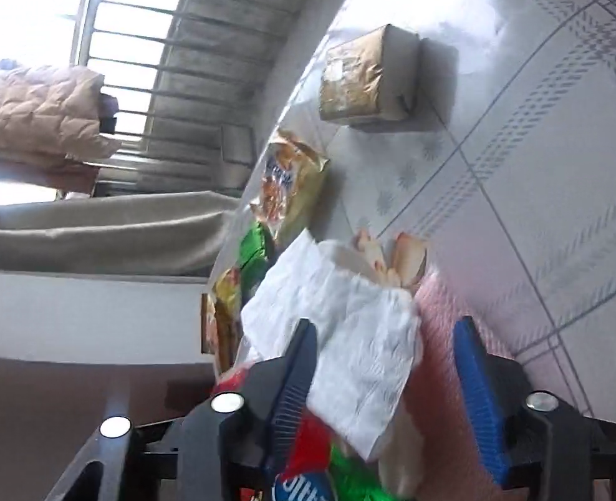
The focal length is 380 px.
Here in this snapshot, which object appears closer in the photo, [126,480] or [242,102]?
[126,480]

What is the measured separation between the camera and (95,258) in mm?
1204

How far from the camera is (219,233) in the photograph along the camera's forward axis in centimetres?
142.1

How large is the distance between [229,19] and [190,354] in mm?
1579

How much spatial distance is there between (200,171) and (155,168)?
28.6 centimetres

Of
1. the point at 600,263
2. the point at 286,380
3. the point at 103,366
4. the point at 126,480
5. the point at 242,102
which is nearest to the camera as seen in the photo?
the point at 126,480

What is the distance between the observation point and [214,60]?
6.055 feet

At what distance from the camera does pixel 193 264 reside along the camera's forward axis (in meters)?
1.359

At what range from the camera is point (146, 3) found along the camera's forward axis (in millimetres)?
1493

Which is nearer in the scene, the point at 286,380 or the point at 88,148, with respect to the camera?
the point at 286,380

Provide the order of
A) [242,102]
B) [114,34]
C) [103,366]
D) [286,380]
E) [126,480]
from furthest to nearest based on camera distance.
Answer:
[242,102] > [114,34] > [103,366] > [286,380] > [126,480]

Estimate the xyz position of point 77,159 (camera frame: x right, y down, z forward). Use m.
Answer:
(-1.018, -0.370, 1.405)

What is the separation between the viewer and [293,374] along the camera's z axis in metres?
0.097

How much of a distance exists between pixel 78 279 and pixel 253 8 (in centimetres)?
148.8

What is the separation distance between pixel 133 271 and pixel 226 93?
1.213m

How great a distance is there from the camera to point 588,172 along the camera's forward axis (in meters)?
0.122

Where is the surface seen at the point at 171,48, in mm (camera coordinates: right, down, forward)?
(-767, -1027, 1728)

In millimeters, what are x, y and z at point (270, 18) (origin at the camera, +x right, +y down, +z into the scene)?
(-244, -1185, 1724)

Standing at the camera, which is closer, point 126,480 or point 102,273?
point 126,480

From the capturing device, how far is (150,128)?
2.072m

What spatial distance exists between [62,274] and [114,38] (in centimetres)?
126.1

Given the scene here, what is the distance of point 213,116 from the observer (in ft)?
6.952

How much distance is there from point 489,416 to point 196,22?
2072 millimetres
